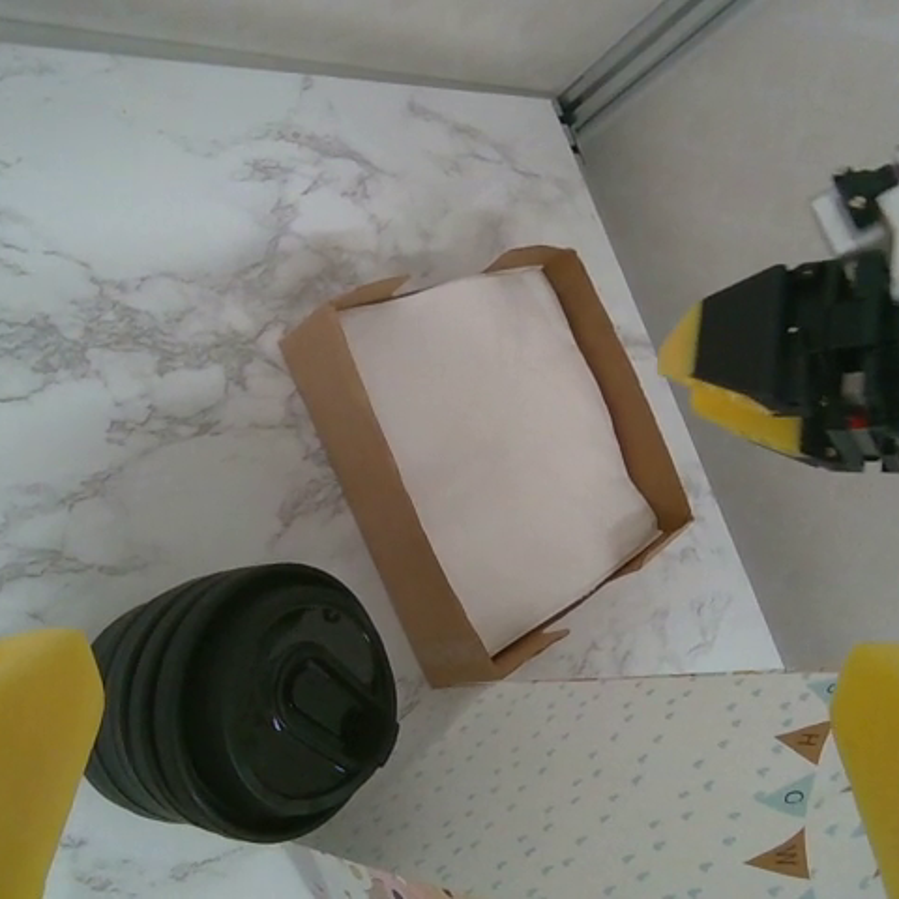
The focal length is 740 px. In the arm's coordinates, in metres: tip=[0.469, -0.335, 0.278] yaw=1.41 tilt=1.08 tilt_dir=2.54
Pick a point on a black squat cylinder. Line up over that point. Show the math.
Black squat cylinder: pixel (248, 720)
Going straight down, the gripper lands at: (54, 724)
Gap right in the picture ≈ 0.032 m
Gap up in the picture ≈ 0.000 m
Picture right, in the arm's axes = (cos(yaw), sin(yaw)) = (cos(1.41), sin(1.41)) = (0.160, 0.987)
Picture up, in the arm's axes = (-sin(yaw), cos(yaw)) = (-0.987, 0.160)
Move = gap right × picture right + gap up × picture up = 0.032 × (0.160, 0.987) + 0.000 × (-0.987, 0.160) = (0.005, 0.032) m
Goal = tip + move = (0.469, -0.335) + (0.005, 0.032) = (0.474, -0.303) m
Distance to move = √(0.005² + 0.032²) = 0.032 m
Lined up before moving (within 0.02 m)? 0.032 ≥ 0.02, so no
